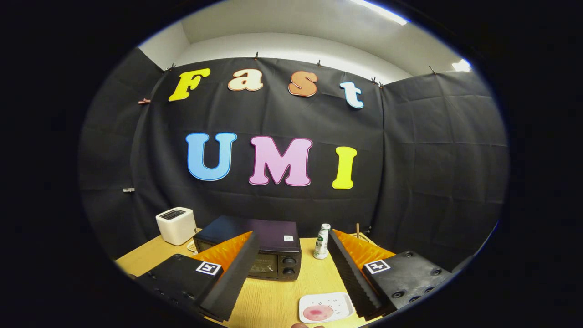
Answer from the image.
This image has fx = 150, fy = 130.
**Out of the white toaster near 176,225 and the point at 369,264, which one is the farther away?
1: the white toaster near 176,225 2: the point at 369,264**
1

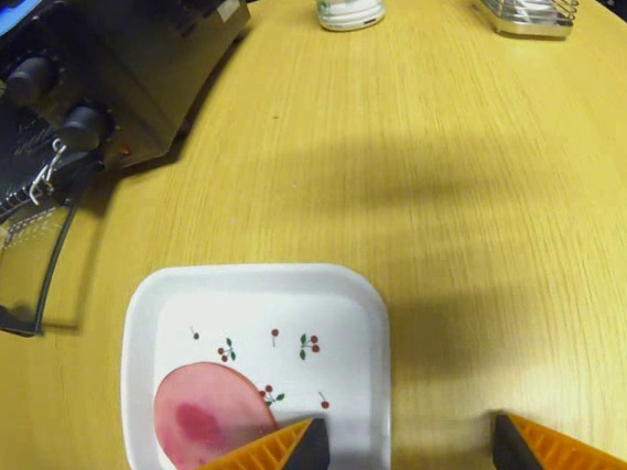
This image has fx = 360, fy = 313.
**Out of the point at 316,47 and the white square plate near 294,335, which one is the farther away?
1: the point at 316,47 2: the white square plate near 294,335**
1

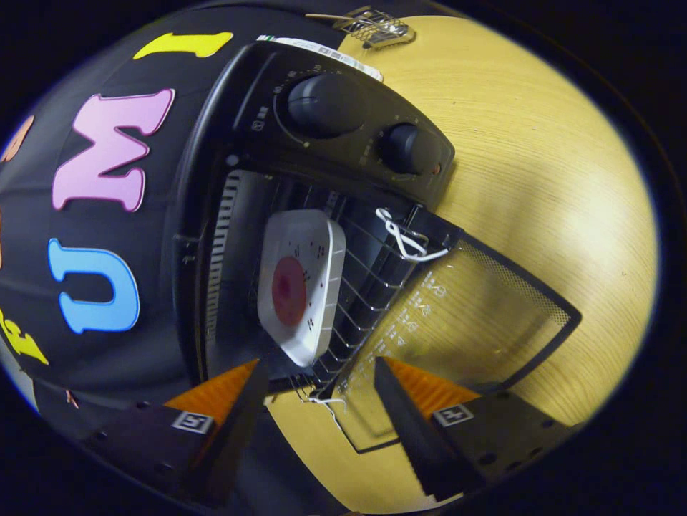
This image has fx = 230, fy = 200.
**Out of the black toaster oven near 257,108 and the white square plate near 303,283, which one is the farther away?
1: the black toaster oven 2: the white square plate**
2

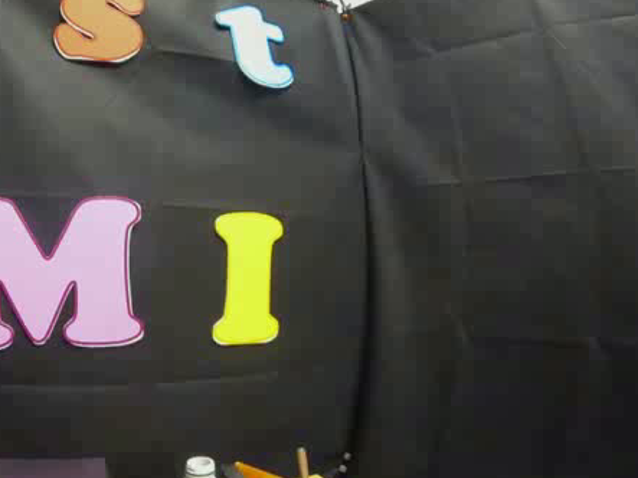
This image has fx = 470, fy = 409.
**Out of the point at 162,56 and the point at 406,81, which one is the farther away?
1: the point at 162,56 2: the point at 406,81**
2

